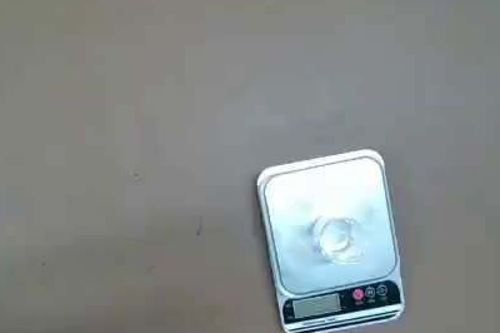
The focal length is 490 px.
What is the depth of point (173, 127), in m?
0.57
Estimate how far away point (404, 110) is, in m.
0.56
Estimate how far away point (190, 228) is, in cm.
58.0
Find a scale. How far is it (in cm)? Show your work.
Location: (326, 207)
Edges: (317, 159), (347, 328)
Size in pixels = √((347 − 317)² + (328 − 159)²) = 172 px
Actual size ≈ 20.6 cm
Depth = focal length × actual size / size in pixels = 490 × 20.6 / 172 = 58.7 cm
